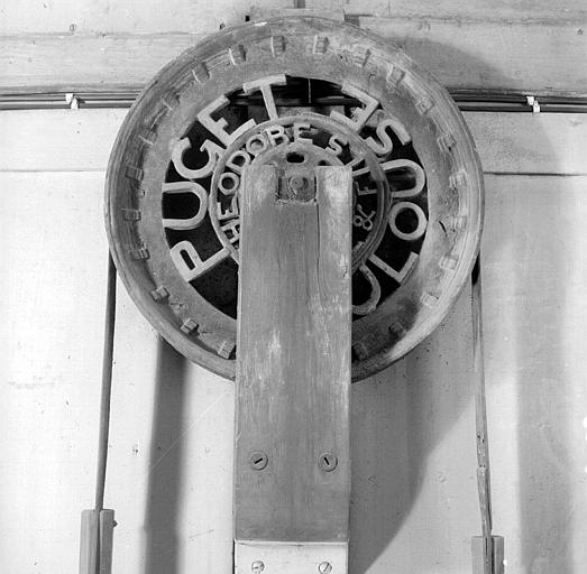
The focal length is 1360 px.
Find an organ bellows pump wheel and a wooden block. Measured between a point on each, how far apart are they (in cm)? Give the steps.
Organ bellows pump wheel: at (308, 125), depth ≈ 132.8 cm
Wooden block: at (292, 361), depth ≈ 120.9 cm
Offset across the image ≈ 22.5 cm
Depth offset = 132.8 − 120.9 = 11.9 cm
Straight-line distance = √(offset across the image² + depth offset²) = √(22.5² + 11.9²) = 25.5 cm
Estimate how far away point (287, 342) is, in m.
1.212
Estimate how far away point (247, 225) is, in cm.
123.0
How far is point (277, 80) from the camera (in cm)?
134.2
